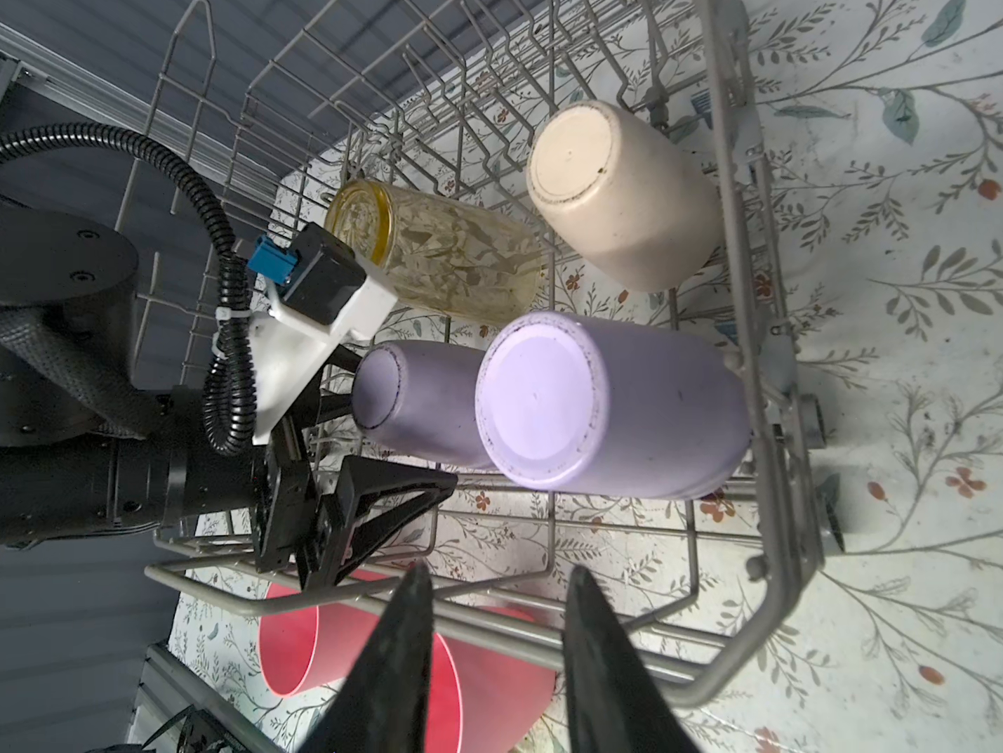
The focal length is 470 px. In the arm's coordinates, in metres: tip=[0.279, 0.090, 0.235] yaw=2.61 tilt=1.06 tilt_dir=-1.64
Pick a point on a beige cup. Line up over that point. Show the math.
Beige cup: at (622, 195)
Going straight down, the gripper lands at: (753, 561)
Offset right in the picture ≈ 0.005 m (measured parallel to the ground, though from here the point appears left of the landing spot)
Offset up in the picture ≈ 0.145 m
Picture right, in the arm's axes = (cos(yaw), sin(yaw)) = (cos(2.61), sin(2.61)) = (-0.862, 0.507)
Picture up, in the arm's axes = (-sin(yaw), cos(yaw)) = (-0.507, -0.862)
Move = offset right · picture right + offset up · picture up = 0.005 · (-0.862, 0.507) + 0.145 · (-0.507, -0.862) = (-0.078, -0.122) m
New position = tip + move = (0.279, 0.090) + (-0.078, -0.122) = (0.201, -0.032) m
Length of the move = √((-0.078)² + (-0.122)²) = 0.145 m
Lined up already (within 0.02 m)? 0.145 ≥ 0.02, so no
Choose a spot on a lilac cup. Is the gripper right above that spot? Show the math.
Lilac cup: at (608, 406)
Going straight down, the gripper lands at: (753, 561)
Offset right in the picture ≈ 0.001 m
Offset up in the picture ≈ 0.047 m
Picture right, in the arm's axes = (cos(yaw), sin(yaw)) = (cos(2.61), sin(2.61)) = (-0.862, 0.507)
Picture up, in the arm's axes = (-sin(yaw), cos(yaw)) = (-0.507, -0.862)
Move = offset right · picture right + offset up · picture up = 0.001 · (-0.862, 0.507) + 0.047 · (-0.507, -0.862) = (-0.025, -0.040) m
New position = tip + move = (0.279, 0.090) + (-0.025, -0.040) = (0.254, 0.050) m
Length of the move = √((-0.025)² + (-0.040)²) = 0.047 m
Lined up (within 0.02 m)? 0.047 ≥ 0.02, so no
